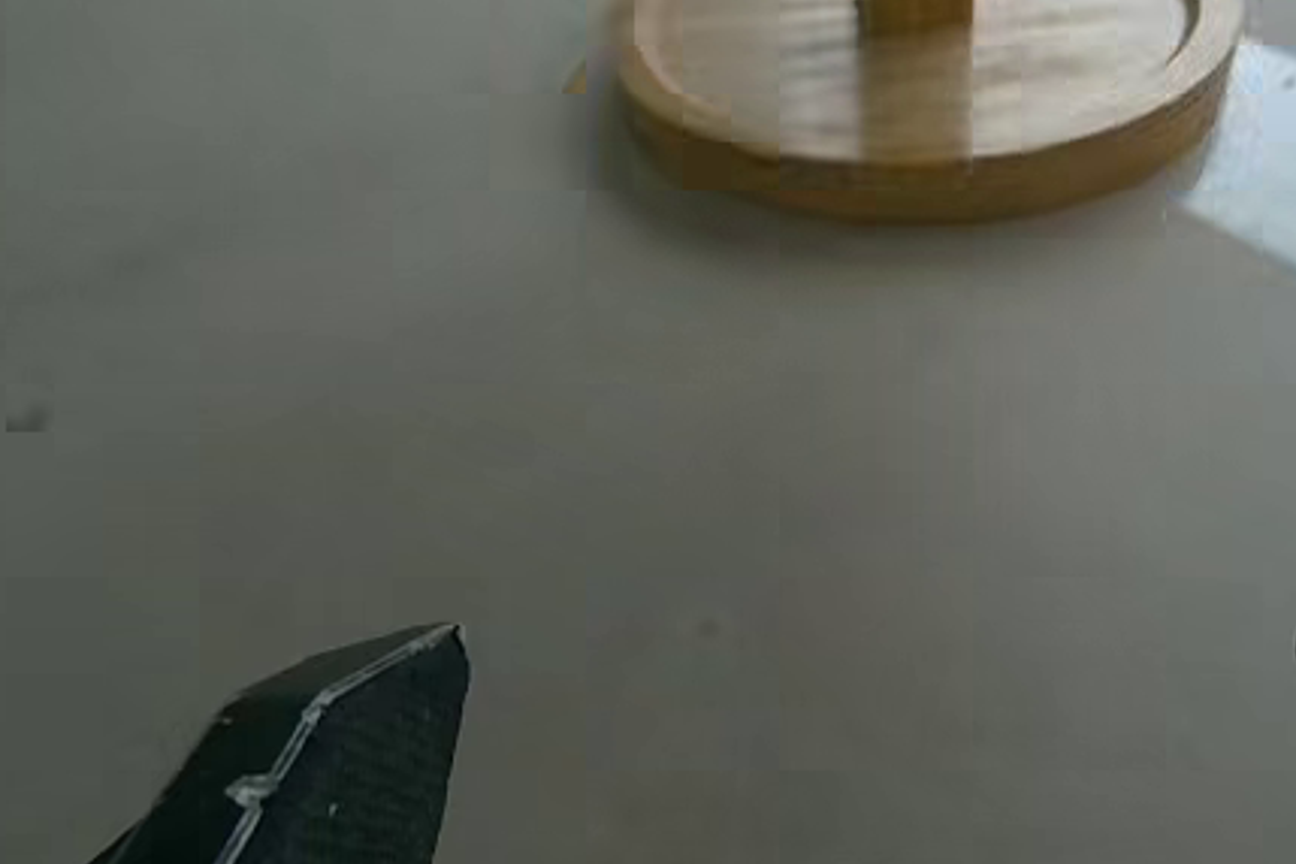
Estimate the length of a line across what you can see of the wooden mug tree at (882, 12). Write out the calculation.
Physical span ≈ 12.3 cm
Opposite edges: (617, 12), (1240, 12)
Apparent span = 1240 − 617 = 623 px
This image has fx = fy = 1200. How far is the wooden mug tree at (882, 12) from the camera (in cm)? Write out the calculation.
Distance from the camera = focal length × physical span ÷ apparent span = 1200 × 12.3 ÷ 623 = 23.7 cm
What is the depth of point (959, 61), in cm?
22.5
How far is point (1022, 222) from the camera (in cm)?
20.7
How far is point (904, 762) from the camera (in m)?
0.131
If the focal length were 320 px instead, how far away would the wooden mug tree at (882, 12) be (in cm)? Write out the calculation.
Distance from the camera = focal length × physical span ÷ apparent span = 320 × 12.3 ÷ 623 = 6.3 cm
